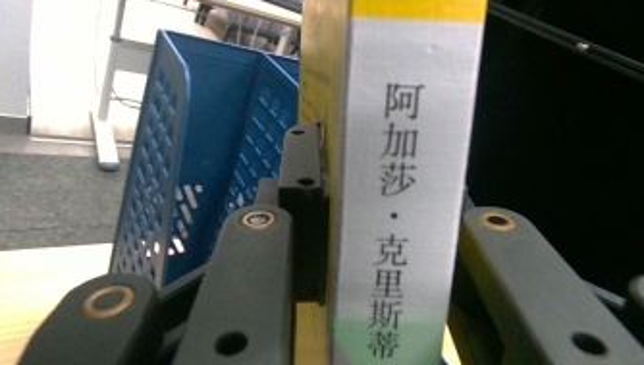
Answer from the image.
Which of these is closer to the viewer: pixel (562, 141) or pixel (425, 236)?
A) pixel (425, 236)
B) pixel (562, 141)
=> A)
Pixel (230, 58) vs pixel (361, 335): is the first one farther from the camera?
A) No
B) Yes
=> B)
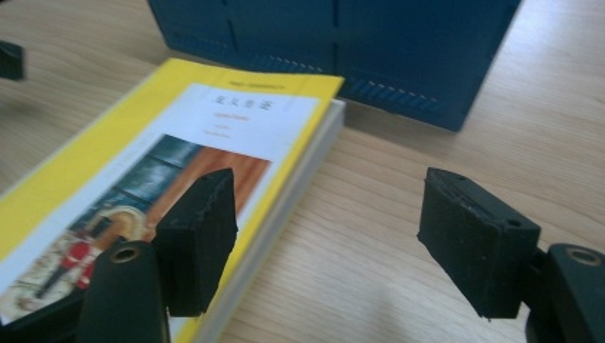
Which of these is closer to the viewer: pixel (258, 20) or pixel (70, 236)?
A) pixel (70, 236)
B) pixel (258, 20)
=> A)
Pixel (552, 173) vs pixel (216, 77): is the first one farther from the camera?
A) No
B) Yes
=> A)
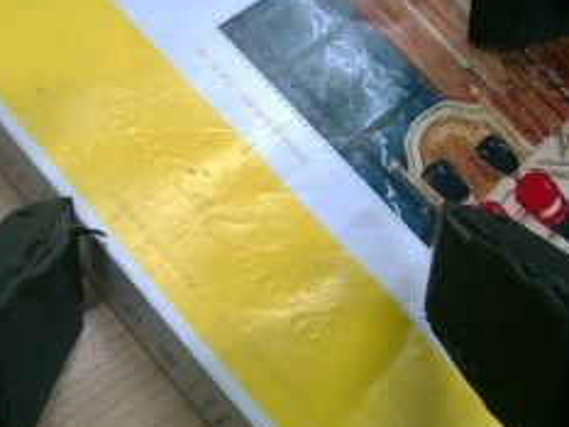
Which of these is closer to the viewer: pixel (35, 269) or pixel (94, 274)?
A) pixel (35, 269)
B) pixel (94, 274)
=> A)
Pixel (445, 150) vs pixel (211, 313): is the first one farther from the camera?
A) Yes
B) No
=> A)
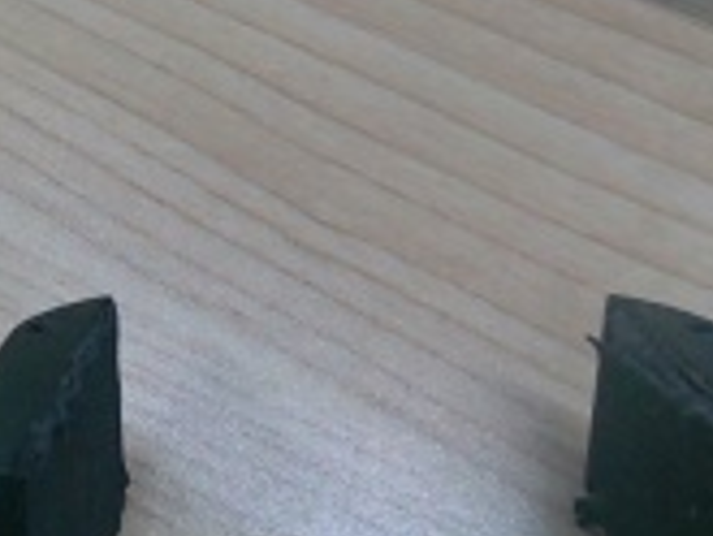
Which of these is closer to the viewer: pixel (326, 464) or pixel (499, 218)?
A) pixel (326, 464)
B) pixel (499, 218)
=> A)
Pixel (10, 473) vs pixel (563, 235): is the first one farther from the camera?
A) Yes
B) No
=> B)
